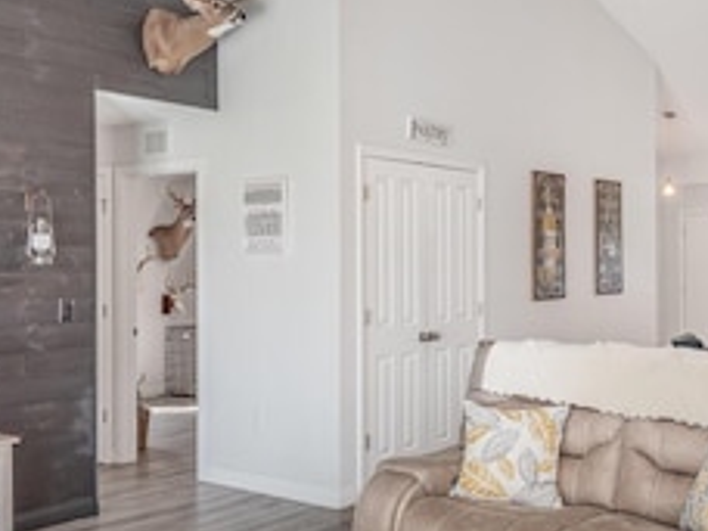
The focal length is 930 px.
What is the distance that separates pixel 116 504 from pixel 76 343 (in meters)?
1.01

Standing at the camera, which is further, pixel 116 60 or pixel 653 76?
pixel 653 76

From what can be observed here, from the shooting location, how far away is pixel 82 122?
528 centimetres

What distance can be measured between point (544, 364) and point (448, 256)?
2.22 m

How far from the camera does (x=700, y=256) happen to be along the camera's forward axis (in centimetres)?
1135

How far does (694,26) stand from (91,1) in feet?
16.2

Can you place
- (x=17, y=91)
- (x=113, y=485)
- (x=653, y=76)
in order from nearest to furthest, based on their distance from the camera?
(x=17, y=91)
(x=113, y=485)
(x=653, y=76)

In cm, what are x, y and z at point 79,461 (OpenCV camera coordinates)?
(-149, 107, 526)

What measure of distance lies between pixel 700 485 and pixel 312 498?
9.11 ft

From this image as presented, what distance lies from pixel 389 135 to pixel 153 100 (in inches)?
56.0

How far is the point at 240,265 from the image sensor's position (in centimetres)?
580

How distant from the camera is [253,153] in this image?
5.73 m

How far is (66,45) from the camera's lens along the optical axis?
5186 mm

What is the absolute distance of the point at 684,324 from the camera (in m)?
11.7

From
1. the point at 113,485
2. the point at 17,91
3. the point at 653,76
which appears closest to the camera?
the point at 17,91

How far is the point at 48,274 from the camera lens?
5.16 metres

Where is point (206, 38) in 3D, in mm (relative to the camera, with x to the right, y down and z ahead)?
(-842, -1322, 5434)

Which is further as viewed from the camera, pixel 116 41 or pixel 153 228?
pixel 153 228

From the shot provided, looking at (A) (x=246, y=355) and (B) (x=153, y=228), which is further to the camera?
(B) (x=153, y=228)

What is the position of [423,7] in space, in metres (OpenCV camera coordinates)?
(0.46, -1.65, 5.87)

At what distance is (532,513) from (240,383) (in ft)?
9.15

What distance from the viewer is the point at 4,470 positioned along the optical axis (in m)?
4.51

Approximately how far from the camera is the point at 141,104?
5.65m
